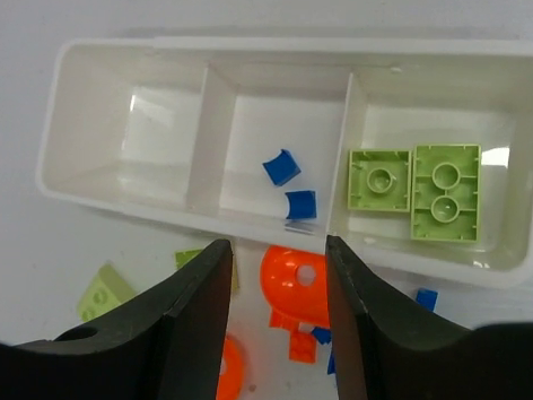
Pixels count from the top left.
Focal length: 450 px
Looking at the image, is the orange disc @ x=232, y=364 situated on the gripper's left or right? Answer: Left.
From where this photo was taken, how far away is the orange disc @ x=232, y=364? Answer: Roughly 0.262 m.
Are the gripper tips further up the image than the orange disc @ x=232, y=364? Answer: Yes.
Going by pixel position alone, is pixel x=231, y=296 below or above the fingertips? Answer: Below.
